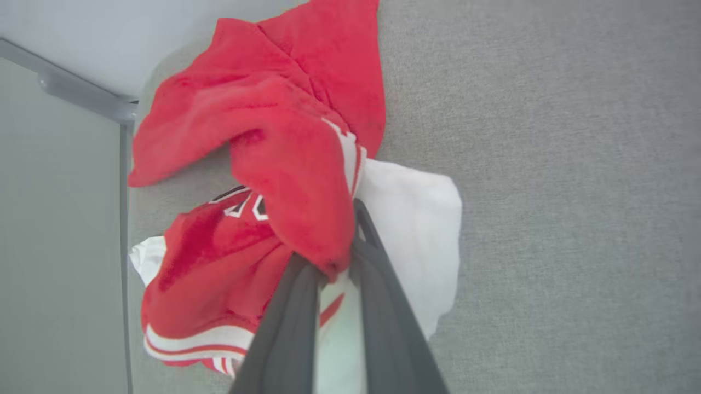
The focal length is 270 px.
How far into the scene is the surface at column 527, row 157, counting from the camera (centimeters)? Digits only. 19.7
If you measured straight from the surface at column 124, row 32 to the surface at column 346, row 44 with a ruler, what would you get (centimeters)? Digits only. 44.1
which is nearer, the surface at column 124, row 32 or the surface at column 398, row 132 surface at column 398, row 132
